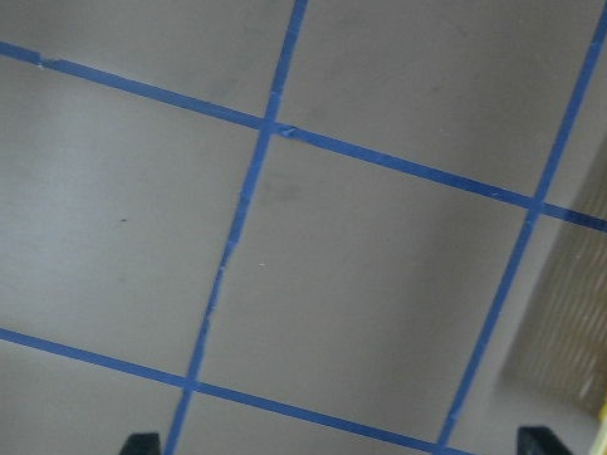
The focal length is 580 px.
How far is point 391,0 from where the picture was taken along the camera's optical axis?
1.511ft

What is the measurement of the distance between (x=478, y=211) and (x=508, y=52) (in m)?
0.13

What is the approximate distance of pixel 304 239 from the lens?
496mm

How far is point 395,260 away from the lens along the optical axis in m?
0.50

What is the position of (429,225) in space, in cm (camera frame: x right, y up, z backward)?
(10.6, 0.2, -49.6)

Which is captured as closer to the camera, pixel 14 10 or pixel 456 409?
pixel 14 10

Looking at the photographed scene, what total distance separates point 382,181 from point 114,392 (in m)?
0.30

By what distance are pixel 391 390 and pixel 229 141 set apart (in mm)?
262

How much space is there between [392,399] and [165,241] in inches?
9.66

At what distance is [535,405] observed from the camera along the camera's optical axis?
20.88 inches

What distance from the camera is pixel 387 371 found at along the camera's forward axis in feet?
1.71

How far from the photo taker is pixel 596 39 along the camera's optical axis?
47.0 centimetres

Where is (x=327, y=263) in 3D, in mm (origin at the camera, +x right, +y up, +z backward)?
(20, -31, -501)

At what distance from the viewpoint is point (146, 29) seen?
460 mm

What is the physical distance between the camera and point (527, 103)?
1.570ft

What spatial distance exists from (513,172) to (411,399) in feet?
0.71

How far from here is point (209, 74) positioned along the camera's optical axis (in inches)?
18.43

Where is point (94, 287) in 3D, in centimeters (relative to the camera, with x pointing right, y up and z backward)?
(-18.0, -5.1, -50.0)

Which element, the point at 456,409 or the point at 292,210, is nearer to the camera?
the point at 292,210

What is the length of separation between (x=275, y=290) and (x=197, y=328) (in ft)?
0.25

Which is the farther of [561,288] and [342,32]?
[561,288]
